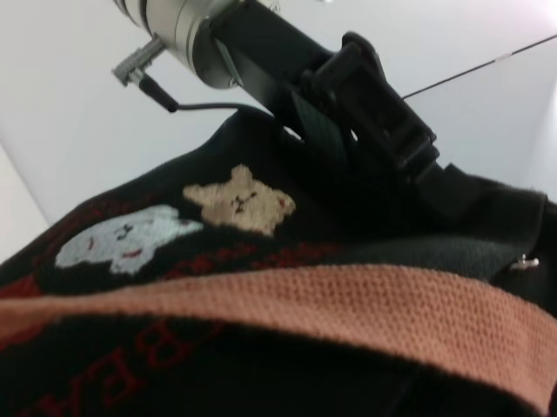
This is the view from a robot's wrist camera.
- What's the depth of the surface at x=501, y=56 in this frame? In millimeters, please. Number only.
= 829
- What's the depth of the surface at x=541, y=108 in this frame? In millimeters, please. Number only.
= 763
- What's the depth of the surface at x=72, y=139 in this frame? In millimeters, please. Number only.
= 729
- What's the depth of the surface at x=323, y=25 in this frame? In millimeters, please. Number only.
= 753
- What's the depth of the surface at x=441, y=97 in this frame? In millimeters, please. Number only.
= 798
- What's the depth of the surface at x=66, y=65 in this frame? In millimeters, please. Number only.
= 679
